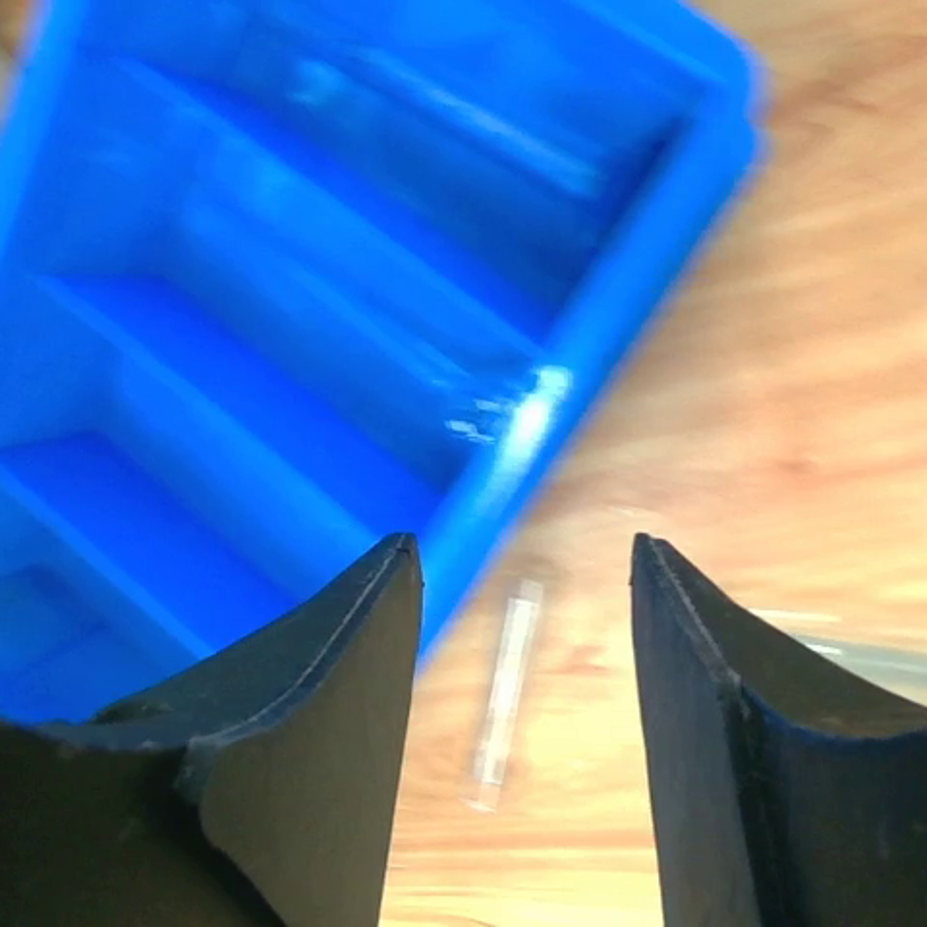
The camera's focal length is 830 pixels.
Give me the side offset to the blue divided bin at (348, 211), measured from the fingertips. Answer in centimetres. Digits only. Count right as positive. -4.9
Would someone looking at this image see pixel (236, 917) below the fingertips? yes
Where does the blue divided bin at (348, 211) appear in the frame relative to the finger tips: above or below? above
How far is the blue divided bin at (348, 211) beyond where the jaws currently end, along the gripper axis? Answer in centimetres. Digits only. 14.1
